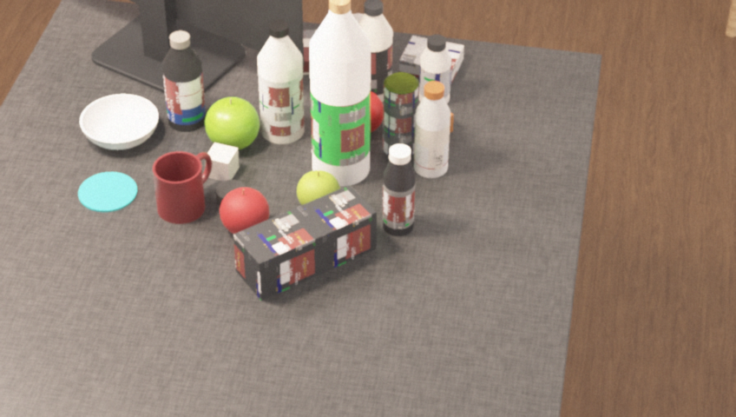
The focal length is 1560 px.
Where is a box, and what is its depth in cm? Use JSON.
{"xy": [305, 241], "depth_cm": 217.8}
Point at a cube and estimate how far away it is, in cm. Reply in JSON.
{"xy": [223, 162], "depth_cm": 235.9}
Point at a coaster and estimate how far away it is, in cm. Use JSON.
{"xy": [108, 192], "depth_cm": 235.7}
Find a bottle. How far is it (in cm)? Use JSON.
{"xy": [184, 85], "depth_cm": 241.0}
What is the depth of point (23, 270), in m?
2.24
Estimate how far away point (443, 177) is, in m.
2.39
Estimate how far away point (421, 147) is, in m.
2.36
